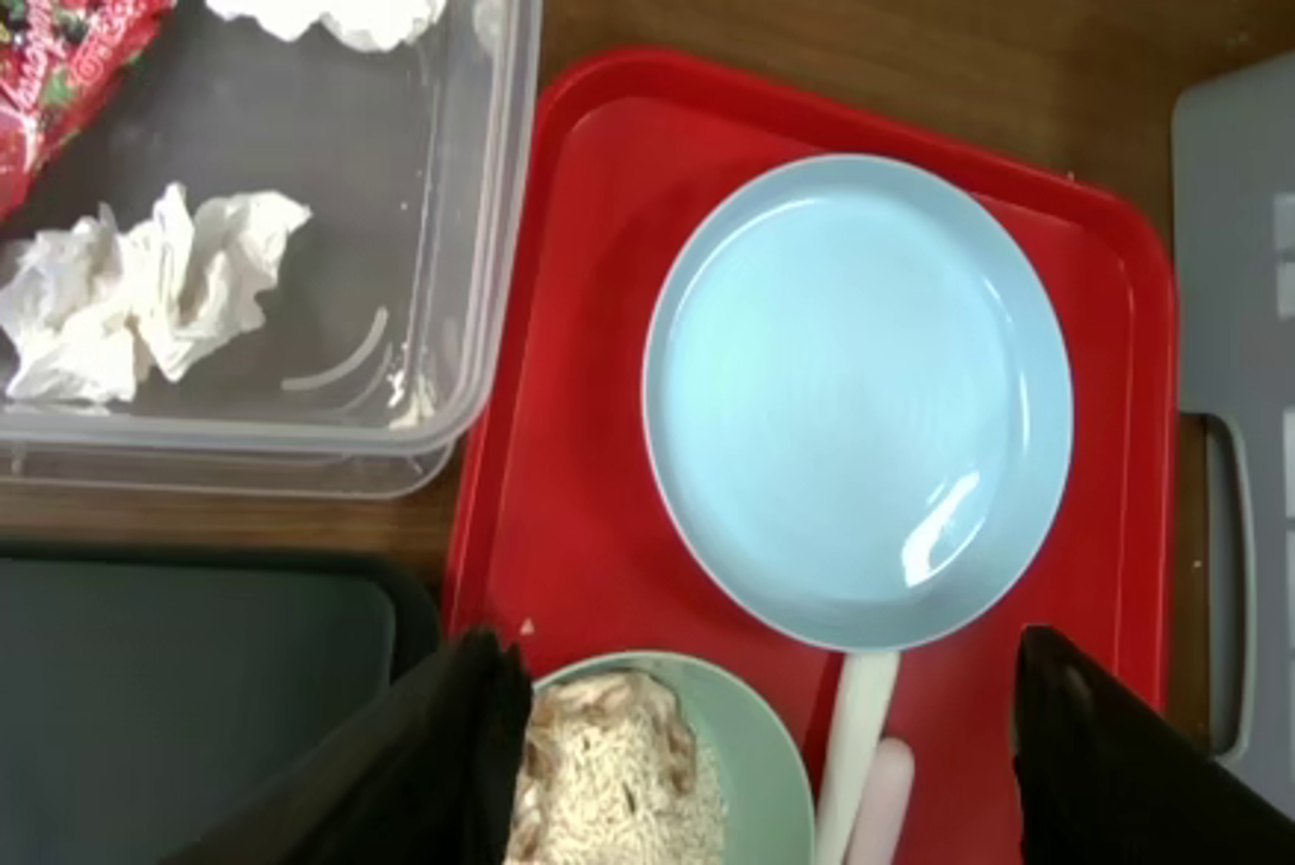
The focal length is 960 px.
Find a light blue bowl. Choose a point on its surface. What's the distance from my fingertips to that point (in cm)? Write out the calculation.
Where the fingertips would meet: at (759, 675), depth ≈ 9.5 cm
Light blue bowl: at (856, 367), depth ≈ 37.6 cm
Forward = object depth - fingertip depth = 37.6 - 9.5 = 28.1 cm
Right of the fingertips ≈ 3.5 cm
Down from the fingertips ≈ -2.2 cm
Total distance = √(forward² + right² + down²) = √(28.1² + 3.5² + (-2.2)²) = 28.4 cm
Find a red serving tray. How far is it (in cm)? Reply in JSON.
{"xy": [665, 128], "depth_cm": 35.8}
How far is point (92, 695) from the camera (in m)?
0.26
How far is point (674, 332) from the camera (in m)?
0.34
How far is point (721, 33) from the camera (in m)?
0.38
